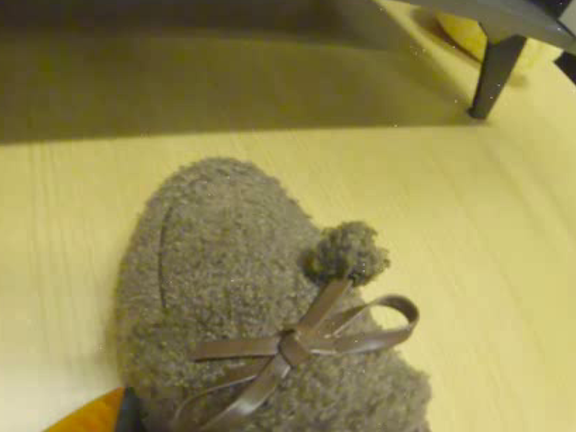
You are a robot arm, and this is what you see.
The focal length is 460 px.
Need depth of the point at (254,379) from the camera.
11.0 cm.
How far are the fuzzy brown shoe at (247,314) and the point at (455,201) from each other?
19.9 cm.
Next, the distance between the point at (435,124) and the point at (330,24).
13.5 cm.
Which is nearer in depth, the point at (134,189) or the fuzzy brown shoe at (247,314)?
The fuzzy brown shoe at (247,314).
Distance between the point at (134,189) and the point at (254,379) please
12.8 cm.
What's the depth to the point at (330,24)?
35.7 cm.
